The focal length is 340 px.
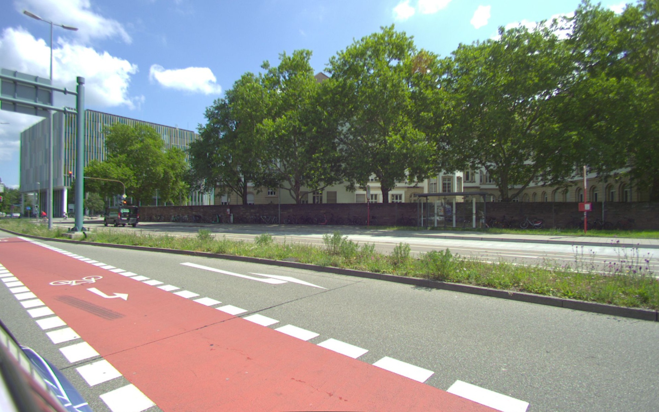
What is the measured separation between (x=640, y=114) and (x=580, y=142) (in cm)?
516

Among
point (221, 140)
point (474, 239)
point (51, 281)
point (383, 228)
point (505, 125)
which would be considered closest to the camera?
point (51, 281)

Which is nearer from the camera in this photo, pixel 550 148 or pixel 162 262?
pixel 162 262

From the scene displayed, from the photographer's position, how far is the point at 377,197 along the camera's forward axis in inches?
2465

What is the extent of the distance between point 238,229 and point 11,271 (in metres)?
25.0

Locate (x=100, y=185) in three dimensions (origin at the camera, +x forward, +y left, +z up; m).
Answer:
(49.70, 32.57, 2.74)

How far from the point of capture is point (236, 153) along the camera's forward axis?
34.6 meters

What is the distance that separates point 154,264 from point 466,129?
922 inches

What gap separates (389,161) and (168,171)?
40032 mm

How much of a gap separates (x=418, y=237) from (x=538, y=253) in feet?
28.0

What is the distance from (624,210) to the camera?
27.6 m

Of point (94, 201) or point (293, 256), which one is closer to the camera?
point (293, 256)

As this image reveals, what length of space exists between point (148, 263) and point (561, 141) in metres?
26.0

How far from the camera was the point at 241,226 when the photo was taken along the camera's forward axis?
38.3 metres

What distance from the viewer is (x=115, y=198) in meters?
56.9

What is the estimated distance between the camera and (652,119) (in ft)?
78.0

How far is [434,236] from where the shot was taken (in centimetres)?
2014

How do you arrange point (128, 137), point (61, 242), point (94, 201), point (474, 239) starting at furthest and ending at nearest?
point (94, 201) > point (128, 137) > point (474, 239) > point (61, 242)

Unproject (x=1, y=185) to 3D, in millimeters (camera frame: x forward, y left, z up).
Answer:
(42438, 40024, 2289)

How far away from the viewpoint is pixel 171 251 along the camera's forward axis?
36.6ft

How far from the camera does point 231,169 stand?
40648mm

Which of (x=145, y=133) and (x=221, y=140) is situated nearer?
(x=221, y=140)

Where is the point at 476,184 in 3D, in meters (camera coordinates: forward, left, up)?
(61.44, -27.39, 3.52)
